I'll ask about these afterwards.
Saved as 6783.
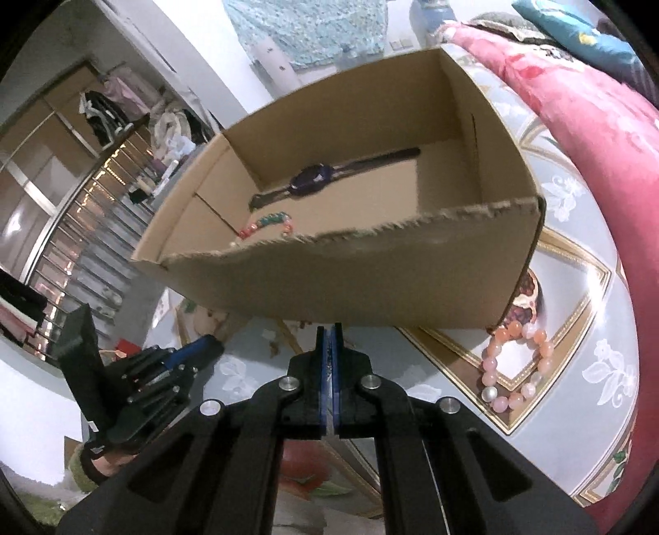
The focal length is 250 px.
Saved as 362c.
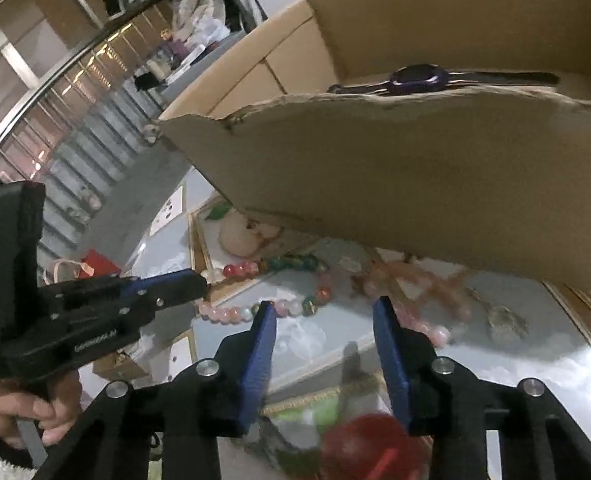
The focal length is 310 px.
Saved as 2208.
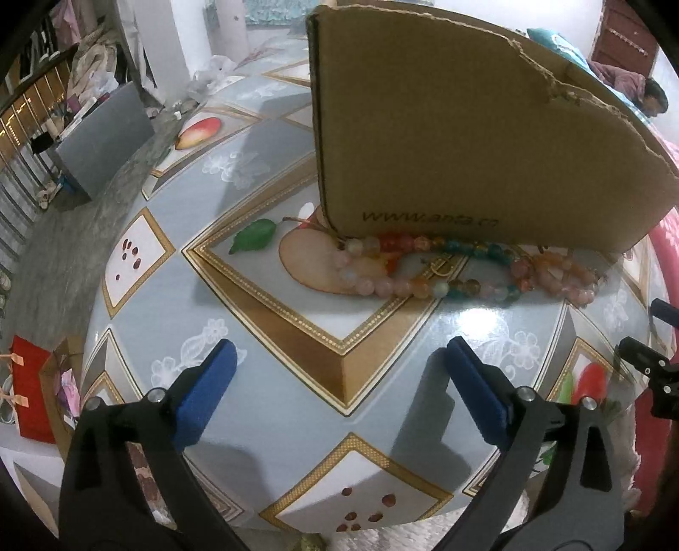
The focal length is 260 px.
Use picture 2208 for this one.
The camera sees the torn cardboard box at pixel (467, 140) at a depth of 0.08 m.
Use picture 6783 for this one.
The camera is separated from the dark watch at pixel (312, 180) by 0.29 m.
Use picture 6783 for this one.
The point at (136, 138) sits 1.84 m from the camera.
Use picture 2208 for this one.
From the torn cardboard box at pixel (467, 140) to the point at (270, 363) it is 0.13 m.
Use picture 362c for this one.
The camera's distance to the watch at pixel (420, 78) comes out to 0.24 m.
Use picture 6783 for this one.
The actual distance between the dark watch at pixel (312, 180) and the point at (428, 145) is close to 0.14 m.
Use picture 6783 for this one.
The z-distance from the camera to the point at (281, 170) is 0.34 m.
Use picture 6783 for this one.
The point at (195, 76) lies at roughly 1.26 m from the camera.
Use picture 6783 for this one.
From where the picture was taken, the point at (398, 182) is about 0.24 m away.
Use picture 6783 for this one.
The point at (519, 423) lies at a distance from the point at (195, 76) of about 2.20 m.
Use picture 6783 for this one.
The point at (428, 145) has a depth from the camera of 0.25 m.
